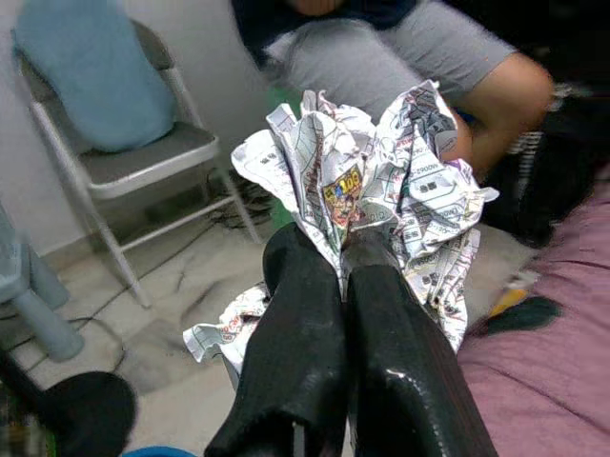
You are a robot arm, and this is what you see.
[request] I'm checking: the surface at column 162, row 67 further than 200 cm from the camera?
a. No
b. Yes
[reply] a.
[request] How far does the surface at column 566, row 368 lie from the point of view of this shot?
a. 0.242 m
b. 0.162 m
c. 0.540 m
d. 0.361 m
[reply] d.
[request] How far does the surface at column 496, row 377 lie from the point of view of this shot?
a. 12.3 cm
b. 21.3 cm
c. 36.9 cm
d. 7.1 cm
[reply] c.
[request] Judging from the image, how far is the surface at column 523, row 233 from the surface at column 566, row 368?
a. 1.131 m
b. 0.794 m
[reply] b.
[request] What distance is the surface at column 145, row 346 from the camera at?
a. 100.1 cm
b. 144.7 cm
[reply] a.
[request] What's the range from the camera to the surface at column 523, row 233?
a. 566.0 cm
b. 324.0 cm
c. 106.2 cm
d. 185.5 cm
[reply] c.
